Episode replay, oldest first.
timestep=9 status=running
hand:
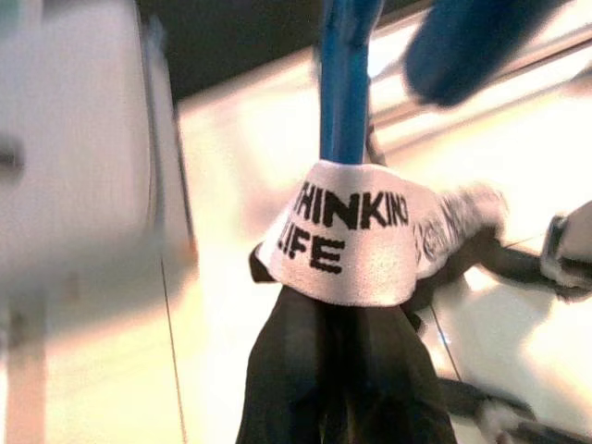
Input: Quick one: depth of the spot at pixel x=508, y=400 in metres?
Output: 0.591 metres
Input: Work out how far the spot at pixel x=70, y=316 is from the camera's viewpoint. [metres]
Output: 0.842 metres
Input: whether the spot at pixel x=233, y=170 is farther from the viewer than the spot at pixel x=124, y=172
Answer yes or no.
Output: yes
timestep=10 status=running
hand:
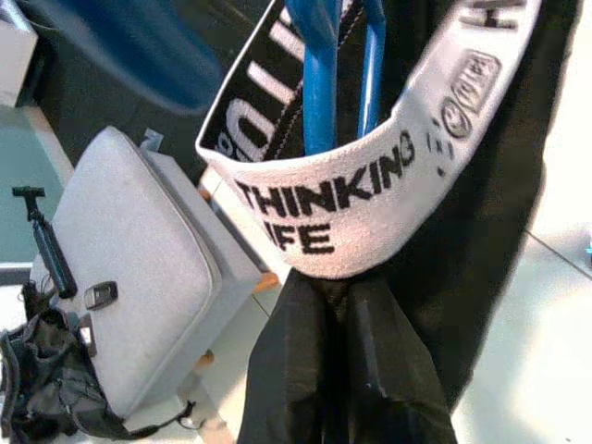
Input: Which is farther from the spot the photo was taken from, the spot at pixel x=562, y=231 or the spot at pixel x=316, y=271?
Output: the spot at pixel x=562, y=231
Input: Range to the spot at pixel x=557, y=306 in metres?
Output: 0.613 metres
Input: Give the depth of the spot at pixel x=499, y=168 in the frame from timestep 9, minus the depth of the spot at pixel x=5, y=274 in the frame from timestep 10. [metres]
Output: -0.253 metres
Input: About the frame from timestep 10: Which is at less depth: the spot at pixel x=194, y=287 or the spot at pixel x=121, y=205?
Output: the spot at pixel x=194, y=287
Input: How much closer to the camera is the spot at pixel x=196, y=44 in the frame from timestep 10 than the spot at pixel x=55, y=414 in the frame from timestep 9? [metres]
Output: 0.714 metres
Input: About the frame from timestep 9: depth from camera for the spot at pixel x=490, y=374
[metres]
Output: 0.621 metres
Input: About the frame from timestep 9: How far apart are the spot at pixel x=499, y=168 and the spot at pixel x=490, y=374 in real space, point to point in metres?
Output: 0.377 metres
